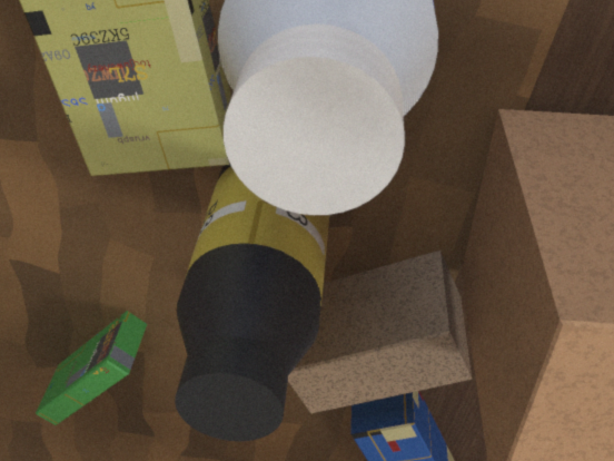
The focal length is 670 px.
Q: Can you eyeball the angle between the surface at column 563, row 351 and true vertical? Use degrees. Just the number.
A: 90
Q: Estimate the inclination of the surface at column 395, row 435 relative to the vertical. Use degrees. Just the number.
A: 90
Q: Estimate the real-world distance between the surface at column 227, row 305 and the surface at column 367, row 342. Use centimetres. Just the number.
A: 8.6
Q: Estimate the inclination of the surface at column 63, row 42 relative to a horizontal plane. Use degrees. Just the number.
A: 0
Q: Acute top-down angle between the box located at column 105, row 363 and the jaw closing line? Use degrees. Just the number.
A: 45
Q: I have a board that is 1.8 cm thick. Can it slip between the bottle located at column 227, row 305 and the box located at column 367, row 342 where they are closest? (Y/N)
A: Y
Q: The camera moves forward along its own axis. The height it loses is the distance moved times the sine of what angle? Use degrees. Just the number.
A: 51
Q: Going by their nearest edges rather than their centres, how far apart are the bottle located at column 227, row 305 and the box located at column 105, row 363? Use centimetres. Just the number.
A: 8.4
